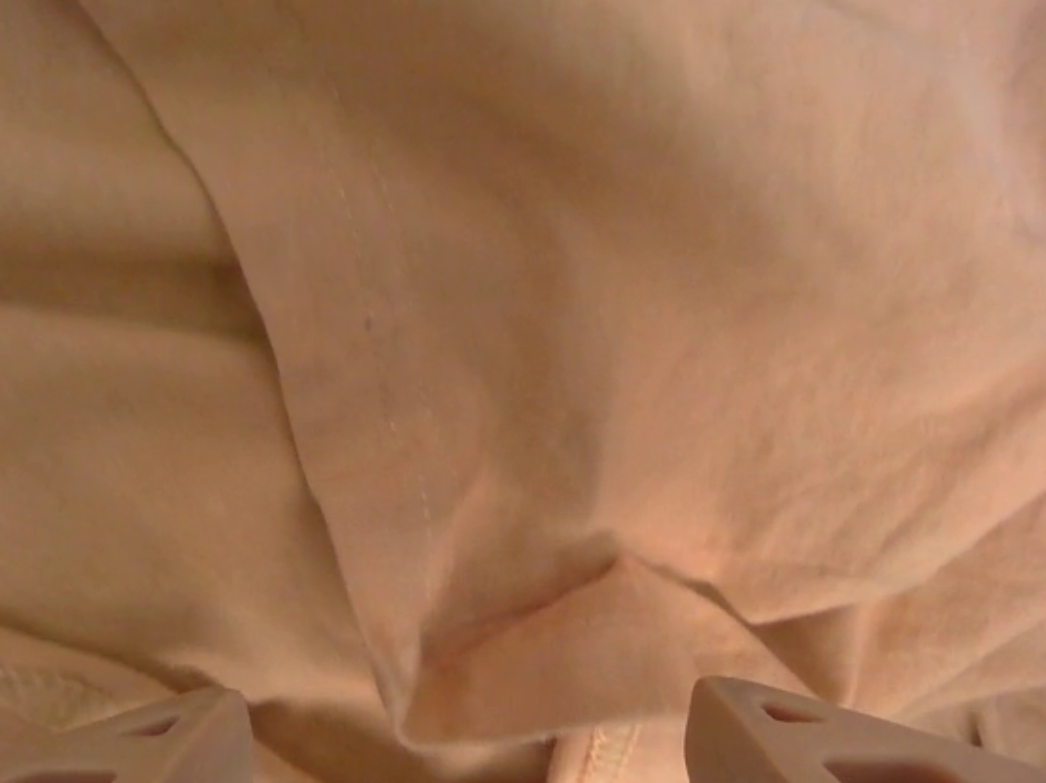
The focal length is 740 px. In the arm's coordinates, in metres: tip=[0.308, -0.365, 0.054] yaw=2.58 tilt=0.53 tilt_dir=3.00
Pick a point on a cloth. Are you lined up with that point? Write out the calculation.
Cloth: at (450, 378)
Where the gripper would land: (398, 644)
Offset right in the picture ≈ 0.010 m
Offset up in the picture ≈ 0.041 m
Picture right, in the arm's axes = (cos(yaw), sin(yaw)) = (cos(2.58), sin(2.58)) = (-0.846, 0.533)
Picture up, in the arm's axes = (-sin(yaw), cos(yaw)) = (-0.533, -0.846)
Move = offset right × picture right + offset up × picture up = 0.010 × (-0.846, 0.533) + 0.041 × (-0.533, -0.846) = (-0.030, -0.029) m
Target = tip + move = (0.308, -0.365) + (-0.030, -0.029) = (0.278, -0.394) m
Distance to move = √((-0.030)² + (-0.029)²) = 0.042 m
Lined up (within 0.02 m)? 0.042 ≥ 0.02, so no
